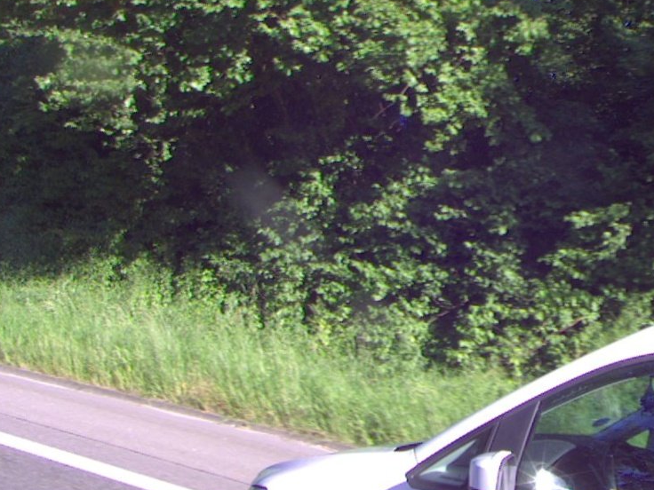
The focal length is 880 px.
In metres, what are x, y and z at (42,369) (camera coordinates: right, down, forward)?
(-4.07, 1.78, 13.56)

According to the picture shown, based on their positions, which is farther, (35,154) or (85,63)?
(35,154)

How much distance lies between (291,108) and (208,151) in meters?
1.69

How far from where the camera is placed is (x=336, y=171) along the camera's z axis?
1519 cm

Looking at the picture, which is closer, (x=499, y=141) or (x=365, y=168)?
(x=499, y=141)

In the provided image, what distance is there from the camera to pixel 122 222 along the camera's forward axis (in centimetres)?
1966

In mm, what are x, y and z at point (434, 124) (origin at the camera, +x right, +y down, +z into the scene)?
(1691, -1800, 13776)

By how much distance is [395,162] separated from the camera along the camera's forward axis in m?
14.6

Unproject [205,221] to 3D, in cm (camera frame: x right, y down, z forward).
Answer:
(-221, -41, 1728)

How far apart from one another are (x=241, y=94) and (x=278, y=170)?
136 cm

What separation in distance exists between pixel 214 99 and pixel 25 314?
195 inches

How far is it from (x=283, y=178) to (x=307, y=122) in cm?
130

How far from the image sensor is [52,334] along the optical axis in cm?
1370

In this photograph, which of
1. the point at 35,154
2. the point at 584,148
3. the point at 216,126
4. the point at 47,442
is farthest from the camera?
the point at 35,154

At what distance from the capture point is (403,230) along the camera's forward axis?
1401 centimetres

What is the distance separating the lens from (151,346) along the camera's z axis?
12.6 meters

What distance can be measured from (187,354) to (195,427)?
2684 millimetres

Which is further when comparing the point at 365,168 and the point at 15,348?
the point at 365,168

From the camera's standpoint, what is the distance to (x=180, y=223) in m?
17.5

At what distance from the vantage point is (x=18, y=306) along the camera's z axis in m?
18.4

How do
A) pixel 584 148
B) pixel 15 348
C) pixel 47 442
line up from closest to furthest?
pixel 47 442 < pixel 584 148 < pixel 15 348

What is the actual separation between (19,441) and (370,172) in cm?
888

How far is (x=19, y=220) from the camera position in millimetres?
21532
